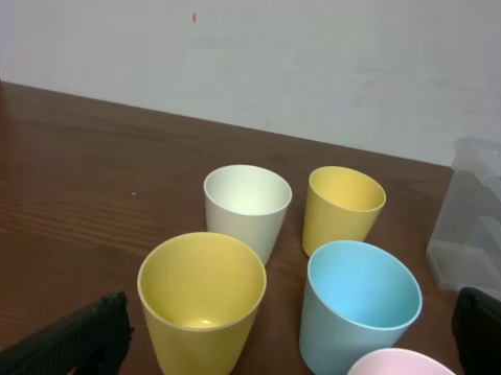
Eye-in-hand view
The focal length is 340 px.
Q1. Could you tell me the side and height adjustment to line the gripper up with the pink cup near (402, 357), in cm? Round it.
A1. right: 7 centimeters; down: 11 centimeters

Q2. For the yellow cup near (348, 183), what's the left/right correction for the gripper, in cm? Round it.
A2. right: 7 centimeters

Q3. What's the approach-axis offset to the blue cup near (362, 297) from the fingertips, in cm? Round it.
A3. approx. 13 centimeters

Q4. sideways offset the blue cup near (362, 297) vs gripper
I need it in cm. Round it.
A4. right: 6 centimeters

Q5. Along the approach vector, what's the offset from the TCP to the yellow cup near (348, 183), in cm? Round it.
A5. approx. 25 centimeters

Q6. Camera-to-pink cup near (402, 357) range, in cm? Round it.
A6. approx. 20 centimeters

